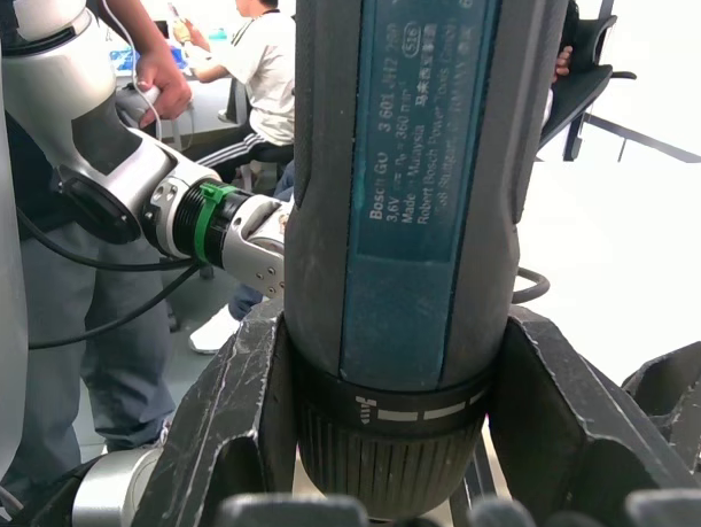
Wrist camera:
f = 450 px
in the picture how much farther away the table at pixel (631,262) is than the spot at pixel (449,379)
Use m.
Answer: 0.348
What is the depth value of the spot at pixel (407,327) in m?
Answer: 0.064
I'd like the distance from the camera to the spot at pixel (135,140). Use m.
Answer: 0.280
Q: distance between the table at pixel (631,262) and the spot at pixel (504,212) in m?
Answer: 0.431
Length of the straight line joining the spot at pixel (518,198) and the spot at pixel (648,288) in m?
Answer: 0.391
